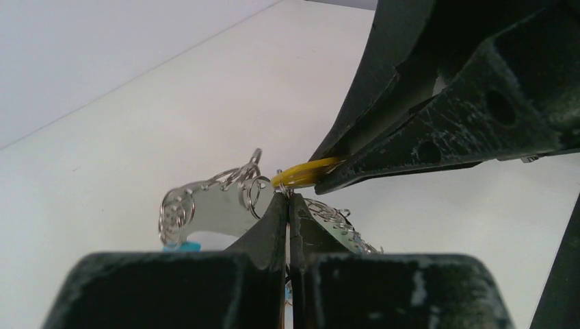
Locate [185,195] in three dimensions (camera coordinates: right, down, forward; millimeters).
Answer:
(-59, 16, 162)

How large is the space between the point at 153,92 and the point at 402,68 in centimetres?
55.6

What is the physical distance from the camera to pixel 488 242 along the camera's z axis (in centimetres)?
26.8

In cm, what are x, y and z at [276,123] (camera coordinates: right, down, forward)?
(-2.3, -6.4, 43.3)

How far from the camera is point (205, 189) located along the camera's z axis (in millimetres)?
158

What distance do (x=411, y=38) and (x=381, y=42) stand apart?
14mm

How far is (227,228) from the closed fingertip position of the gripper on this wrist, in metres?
0.038

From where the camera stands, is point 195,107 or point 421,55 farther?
point 195,107

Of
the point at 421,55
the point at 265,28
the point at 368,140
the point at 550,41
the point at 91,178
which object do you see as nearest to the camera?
the point at 550,41

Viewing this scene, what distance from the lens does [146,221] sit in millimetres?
342

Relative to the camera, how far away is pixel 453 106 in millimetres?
67

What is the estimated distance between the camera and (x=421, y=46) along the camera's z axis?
0.236 feet

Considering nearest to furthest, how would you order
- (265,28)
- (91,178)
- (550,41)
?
(550,41)
(91,178)
(265,28)

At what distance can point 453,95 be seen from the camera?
6.5 centimetres

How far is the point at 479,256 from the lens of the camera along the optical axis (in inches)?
10.28

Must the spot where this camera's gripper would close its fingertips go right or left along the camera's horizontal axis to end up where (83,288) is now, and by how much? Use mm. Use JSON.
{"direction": "left", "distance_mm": 20}

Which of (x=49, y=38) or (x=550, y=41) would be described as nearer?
(x=550, y=41)

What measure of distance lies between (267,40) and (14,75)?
437mm

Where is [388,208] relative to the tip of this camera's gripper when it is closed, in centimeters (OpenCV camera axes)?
(10.2, 2.6, 15.9)

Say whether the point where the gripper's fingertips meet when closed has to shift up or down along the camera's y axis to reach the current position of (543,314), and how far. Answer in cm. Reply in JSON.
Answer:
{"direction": "down", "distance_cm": 9.8}

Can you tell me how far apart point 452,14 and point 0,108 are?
2.095 feet

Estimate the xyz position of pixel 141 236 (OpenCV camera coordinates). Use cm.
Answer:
(-16.9, 7.7, 32.8)

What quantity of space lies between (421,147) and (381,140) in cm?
1.8

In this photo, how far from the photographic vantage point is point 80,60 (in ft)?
1.680

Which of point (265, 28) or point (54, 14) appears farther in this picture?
point (265, 28)

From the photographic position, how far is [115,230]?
339 mm

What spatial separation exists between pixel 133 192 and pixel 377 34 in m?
0.377
